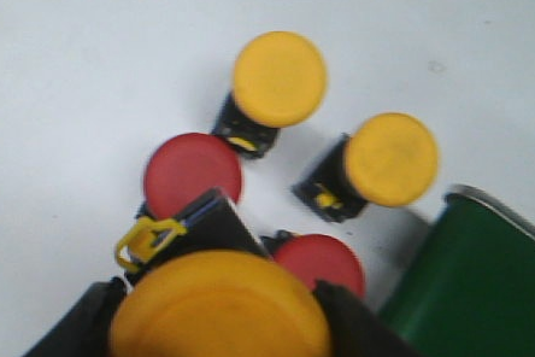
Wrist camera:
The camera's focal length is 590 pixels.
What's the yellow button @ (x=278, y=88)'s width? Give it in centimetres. 3.6 cm.
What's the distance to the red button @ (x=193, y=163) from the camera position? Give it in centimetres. 22.0 cm.
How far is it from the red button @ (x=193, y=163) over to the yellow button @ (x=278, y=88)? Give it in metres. 0.045 m.
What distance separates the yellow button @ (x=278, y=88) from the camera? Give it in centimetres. 22.8 cm.
